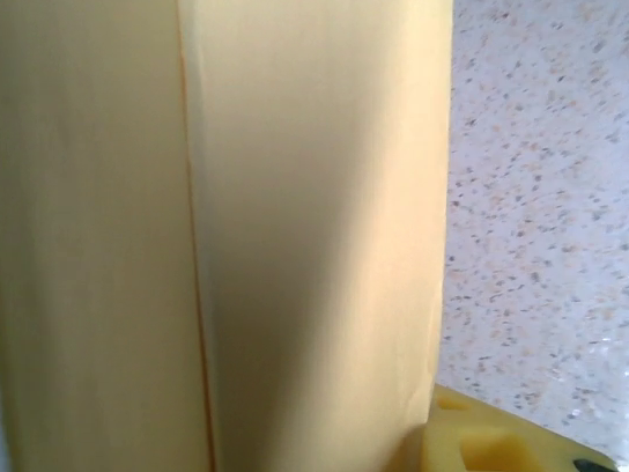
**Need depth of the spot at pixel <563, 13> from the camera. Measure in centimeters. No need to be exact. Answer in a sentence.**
The spot at pixel <563, 13> sits 21 centimeters from the camera.

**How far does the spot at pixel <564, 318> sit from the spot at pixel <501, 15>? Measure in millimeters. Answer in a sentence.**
Between the spot at pixel <501, 15> and the spot at pixel <564, 318>, the distance is 145 millimeters.

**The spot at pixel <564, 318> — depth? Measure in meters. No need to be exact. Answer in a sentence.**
The depth of the spot at pixel <564, 318> is 0.20 meters.

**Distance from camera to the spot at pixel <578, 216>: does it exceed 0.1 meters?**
yes

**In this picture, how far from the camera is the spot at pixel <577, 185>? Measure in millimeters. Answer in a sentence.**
The depth of the spot at pixel <577, 185> is 202 millimeters.

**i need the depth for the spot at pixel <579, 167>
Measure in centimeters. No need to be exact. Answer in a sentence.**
From the viewpoint of this photo, the spot at pixel <579, 167> is 20 centimeters away.

